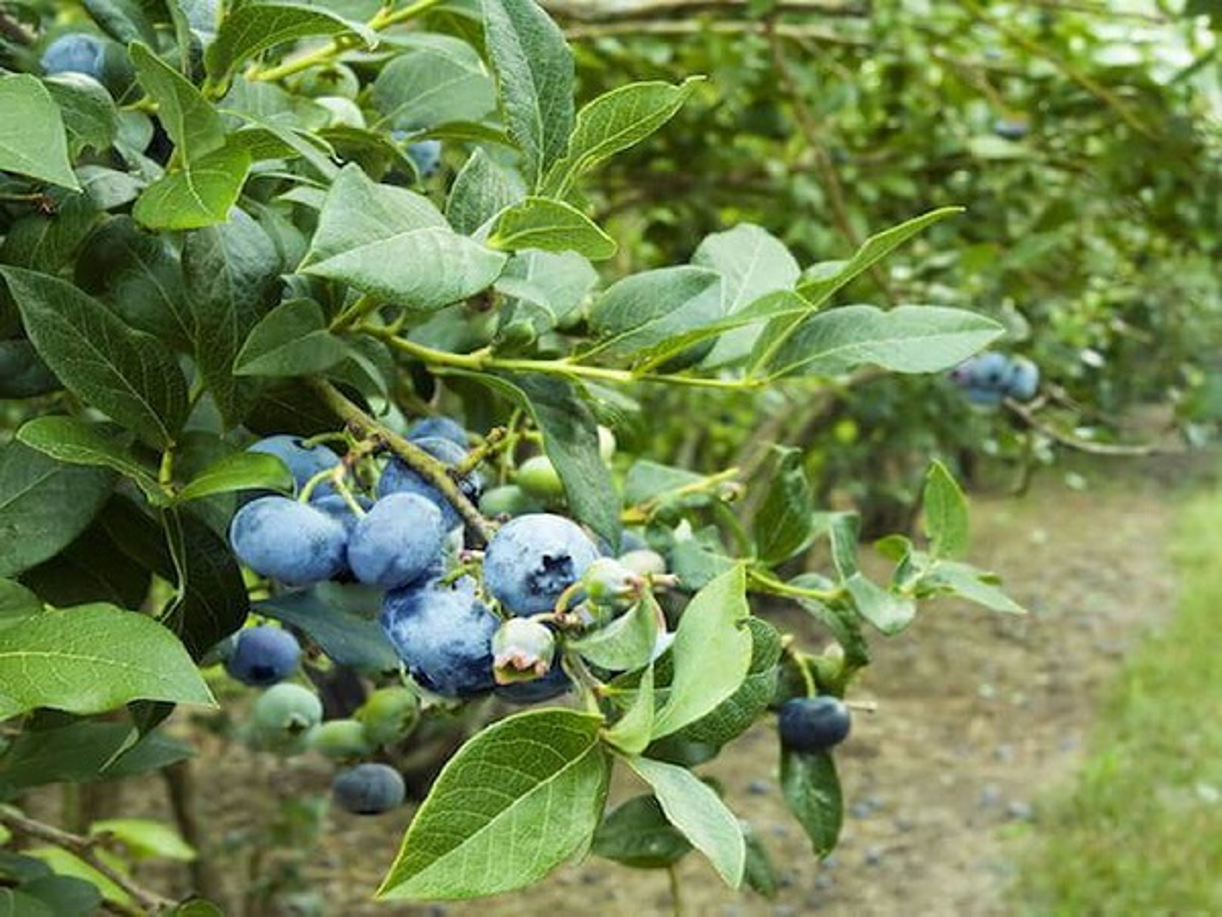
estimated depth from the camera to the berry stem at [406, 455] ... 12.9 in
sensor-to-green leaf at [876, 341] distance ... 14.6 in
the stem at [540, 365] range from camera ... 14.0 in
